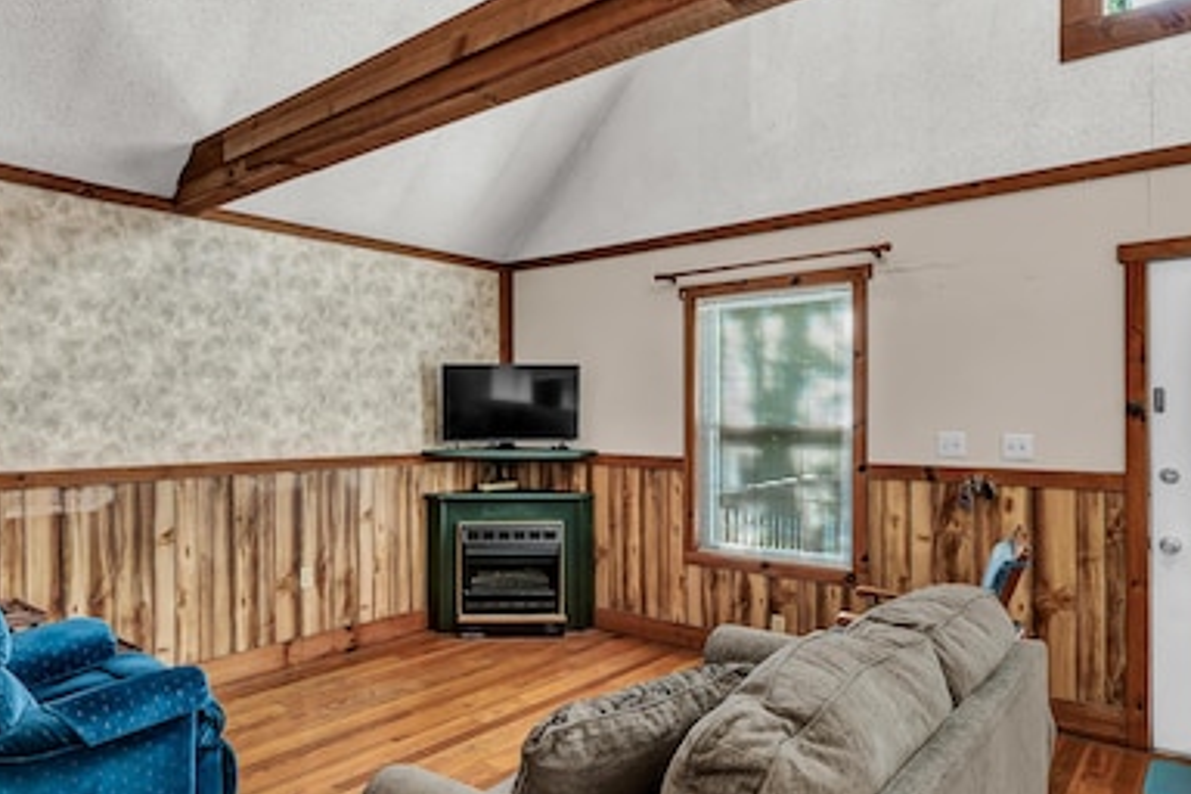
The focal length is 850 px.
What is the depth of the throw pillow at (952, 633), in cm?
185.7
